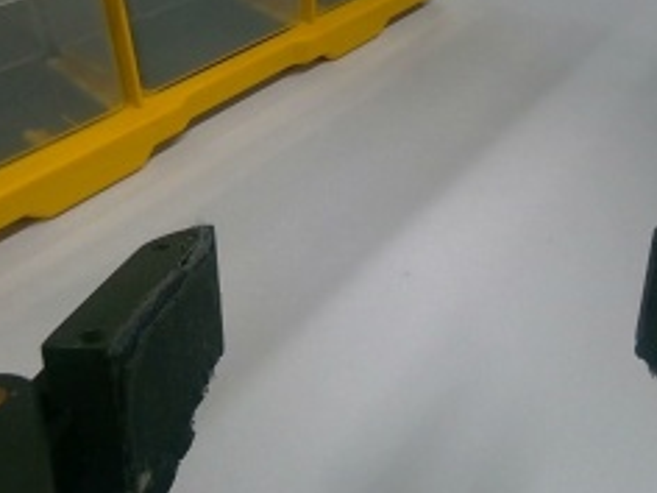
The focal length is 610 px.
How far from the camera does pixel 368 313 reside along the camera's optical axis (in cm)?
24.4

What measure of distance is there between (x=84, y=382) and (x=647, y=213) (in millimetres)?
293

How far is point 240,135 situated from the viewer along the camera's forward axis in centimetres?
31.8

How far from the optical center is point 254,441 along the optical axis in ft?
0.680

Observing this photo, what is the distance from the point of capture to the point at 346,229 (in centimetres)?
27.6

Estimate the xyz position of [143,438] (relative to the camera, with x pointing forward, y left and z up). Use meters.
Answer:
(0.078, 0.023, -0.024)

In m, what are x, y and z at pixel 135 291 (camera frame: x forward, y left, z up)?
(0.082, 0.025, -0.006)

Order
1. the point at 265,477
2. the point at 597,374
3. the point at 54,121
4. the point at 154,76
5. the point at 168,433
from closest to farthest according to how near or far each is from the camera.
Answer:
the point at 168,433
the point at 265,477
the point at 597,374
the point at 54,121
the point at 154,76

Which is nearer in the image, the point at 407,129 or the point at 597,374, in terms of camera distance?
the point at 597,374

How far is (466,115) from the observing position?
0.343 metres

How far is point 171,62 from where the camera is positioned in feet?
0.972

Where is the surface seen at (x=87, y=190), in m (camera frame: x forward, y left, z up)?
(0.279, 0.107, 0.025)

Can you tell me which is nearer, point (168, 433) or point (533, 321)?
point (168, 433)

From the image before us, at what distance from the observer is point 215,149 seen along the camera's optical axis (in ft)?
1.016

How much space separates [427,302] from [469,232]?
4.7 centimetres

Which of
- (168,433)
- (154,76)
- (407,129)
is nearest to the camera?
(168,433)

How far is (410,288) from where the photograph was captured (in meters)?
0.254

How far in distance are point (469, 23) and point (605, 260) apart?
0.734ft

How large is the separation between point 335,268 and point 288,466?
0.284ft

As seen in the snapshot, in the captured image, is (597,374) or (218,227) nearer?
(597,374)

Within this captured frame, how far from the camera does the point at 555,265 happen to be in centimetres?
26.7

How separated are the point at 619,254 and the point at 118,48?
0.803 ft

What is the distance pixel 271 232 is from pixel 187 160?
65 mm
